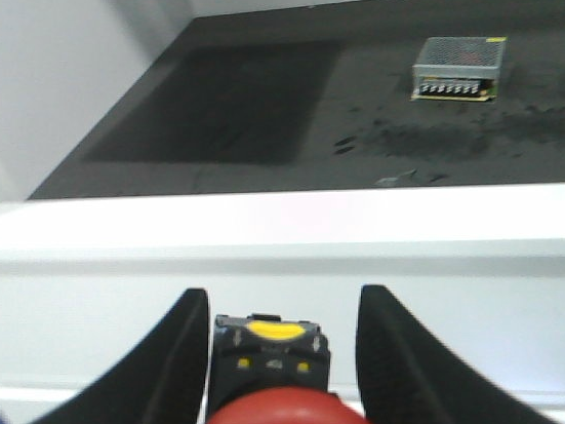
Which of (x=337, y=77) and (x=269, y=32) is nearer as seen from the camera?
(x=337, y=77)

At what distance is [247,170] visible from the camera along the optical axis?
54.5 cm

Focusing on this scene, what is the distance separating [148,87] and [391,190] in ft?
1.622

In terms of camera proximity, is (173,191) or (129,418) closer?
(129,418)

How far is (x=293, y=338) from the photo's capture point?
11.6 cm

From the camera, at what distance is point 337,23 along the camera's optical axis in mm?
937

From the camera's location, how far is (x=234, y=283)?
46.7cm

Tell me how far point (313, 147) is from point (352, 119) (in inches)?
3.01

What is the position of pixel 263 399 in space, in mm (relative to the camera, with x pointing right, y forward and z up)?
(-3, 92, -34)

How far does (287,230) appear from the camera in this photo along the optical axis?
0.432 metres

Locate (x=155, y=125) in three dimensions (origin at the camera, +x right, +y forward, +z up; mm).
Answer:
(-169, 673, 115)

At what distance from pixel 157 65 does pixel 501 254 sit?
680mm

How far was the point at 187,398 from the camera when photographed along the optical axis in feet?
0.312

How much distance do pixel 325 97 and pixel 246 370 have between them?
0.599m

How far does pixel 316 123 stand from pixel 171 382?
54.9 cm

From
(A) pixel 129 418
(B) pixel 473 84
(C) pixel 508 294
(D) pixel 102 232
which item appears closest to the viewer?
(A) pixel 129 418

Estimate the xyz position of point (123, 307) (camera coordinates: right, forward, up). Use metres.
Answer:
(-0.156, 0.504, -0.094)

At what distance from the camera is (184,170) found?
0.565 m

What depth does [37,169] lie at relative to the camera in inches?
22.64

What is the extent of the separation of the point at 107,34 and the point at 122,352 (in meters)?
0.472

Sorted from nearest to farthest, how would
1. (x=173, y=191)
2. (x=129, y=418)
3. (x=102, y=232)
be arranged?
1. (x=129, y=418)
2. (x=102, y=232)
3. (x=173, y=191)

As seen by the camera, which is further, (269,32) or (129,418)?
(269,32)

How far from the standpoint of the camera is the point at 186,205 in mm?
484
